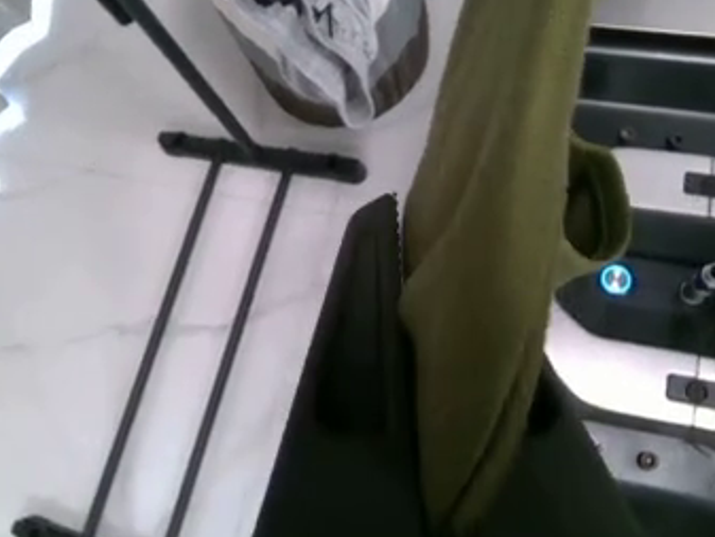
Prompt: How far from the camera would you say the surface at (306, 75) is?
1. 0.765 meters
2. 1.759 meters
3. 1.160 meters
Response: 1

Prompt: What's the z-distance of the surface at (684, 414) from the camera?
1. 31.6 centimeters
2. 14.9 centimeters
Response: 1

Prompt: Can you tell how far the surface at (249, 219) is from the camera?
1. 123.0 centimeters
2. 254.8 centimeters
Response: 1

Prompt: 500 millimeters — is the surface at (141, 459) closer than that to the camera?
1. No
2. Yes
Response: 1

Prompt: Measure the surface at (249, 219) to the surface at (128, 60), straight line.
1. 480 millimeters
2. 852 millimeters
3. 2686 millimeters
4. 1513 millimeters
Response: 1

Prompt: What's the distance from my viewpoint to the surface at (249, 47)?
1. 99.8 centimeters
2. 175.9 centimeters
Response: 1

